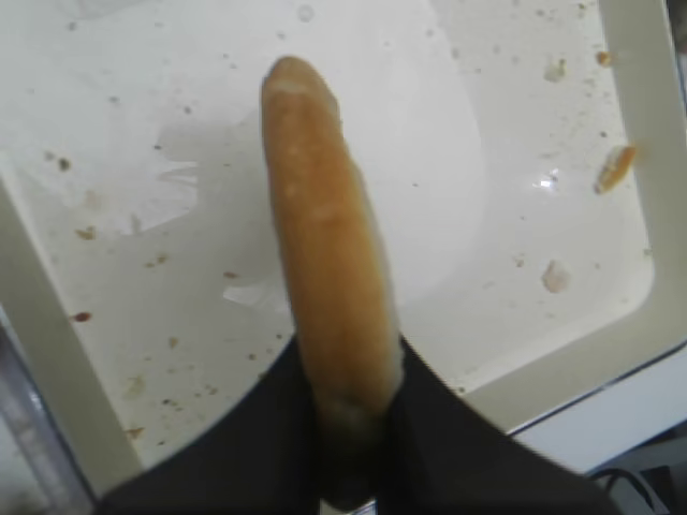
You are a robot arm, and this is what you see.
Query: Give me the depth of point (x=243, y=293). No need to be exact.
Result: 202 millimetres
Query: Give me the depth of point (x=435, y=270). No need to be exact.
Result: 218 millimetres
Query: Give me the depth of point (x=377, y=196). No need to be exact.
Result: 207 millimetres
